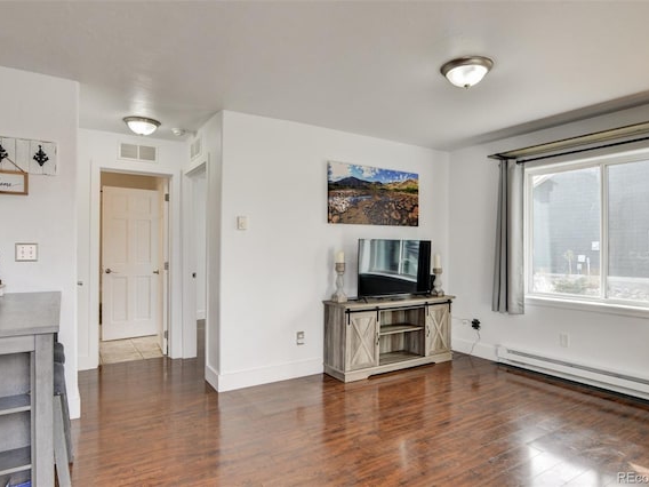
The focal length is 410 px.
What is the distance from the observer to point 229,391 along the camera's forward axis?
366 centimetres

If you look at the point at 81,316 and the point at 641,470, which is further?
the point at 81,316

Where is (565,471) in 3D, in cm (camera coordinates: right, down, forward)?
(140, 133, 238)

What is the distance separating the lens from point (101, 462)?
245 centimetres

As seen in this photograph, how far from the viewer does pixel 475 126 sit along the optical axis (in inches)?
164

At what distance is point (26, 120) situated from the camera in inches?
114

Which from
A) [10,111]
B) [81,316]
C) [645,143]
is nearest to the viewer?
[10,111]

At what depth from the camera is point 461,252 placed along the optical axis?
204 inches

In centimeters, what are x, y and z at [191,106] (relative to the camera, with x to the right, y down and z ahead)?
(-116, -119, 358)

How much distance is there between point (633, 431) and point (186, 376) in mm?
3750

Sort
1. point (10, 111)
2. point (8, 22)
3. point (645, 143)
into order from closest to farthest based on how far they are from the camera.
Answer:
point (8, 22)
point (10, 111)
point (645, 143)

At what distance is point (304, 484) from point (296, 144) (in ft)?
9.76

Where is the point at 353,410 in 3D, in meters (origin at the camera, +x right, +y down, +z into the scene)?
(0.23, 1.33, 3.26)

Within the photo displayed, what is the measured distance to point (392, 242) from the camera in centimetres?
445

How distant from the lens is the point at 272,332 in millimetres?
3976

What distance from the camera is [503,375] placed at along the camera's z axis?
4182mm

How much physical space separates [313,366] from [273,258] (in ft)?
3.90

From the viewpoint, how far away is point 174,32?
2329 millimetres

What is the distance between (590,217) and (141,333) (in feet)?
18.5

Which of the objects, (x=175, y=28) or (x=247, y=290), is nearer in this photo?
(x=175, y=28)

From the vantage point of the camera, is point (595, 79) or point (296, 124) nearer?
point (595, 79)

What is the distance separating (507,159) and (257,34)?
3.22 meters

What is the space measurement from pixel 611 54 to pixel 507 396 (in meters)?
2.73
